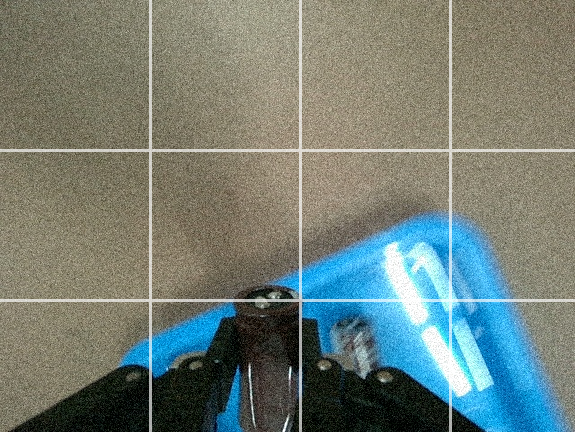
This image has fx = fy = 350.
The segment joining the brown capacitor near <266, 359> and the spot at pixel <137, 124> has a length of 18.7 cm.
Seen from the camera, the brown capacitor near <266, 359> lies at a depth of 14.3 cm.
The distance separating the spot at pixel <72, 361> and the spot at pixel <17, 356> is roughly 4.2 cm.
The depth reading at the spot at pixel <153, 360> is 22.5 cm.
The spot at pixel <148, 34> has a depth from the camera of 23.8 cm.
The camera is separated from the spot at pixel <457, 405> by 25.1 cm.
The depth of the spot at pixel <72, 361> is 26.2 cm.
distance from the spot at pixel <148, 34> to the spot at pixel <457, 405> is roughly 34.2 cm
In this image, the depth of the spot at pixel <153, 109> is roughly 24.3 cm.
